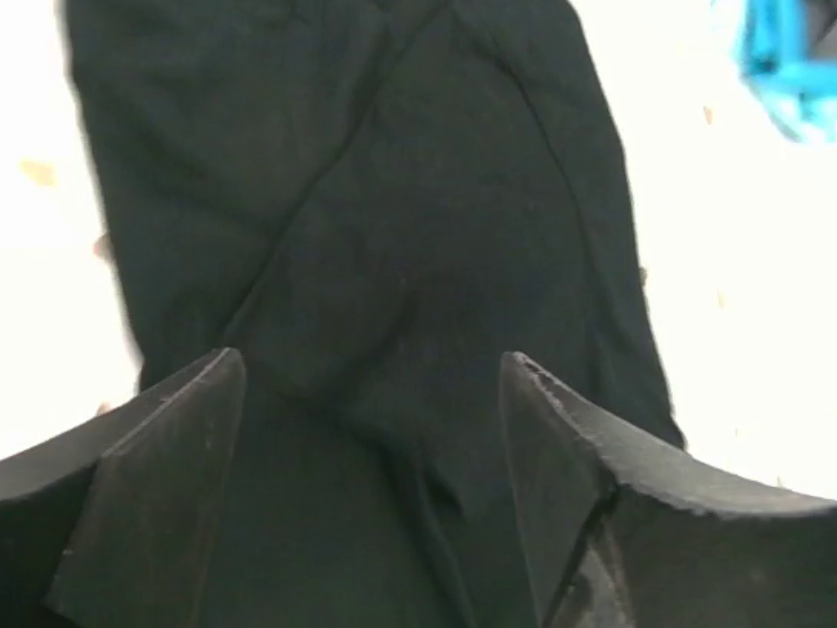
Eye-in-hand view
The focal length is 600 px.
To be in line with the black t-shirt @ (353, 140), the fingertips should slide 13 millimetres to the left.
In the pointing direction, the distance still to close between the jaws and the black t-shirt is 137 millimetres.
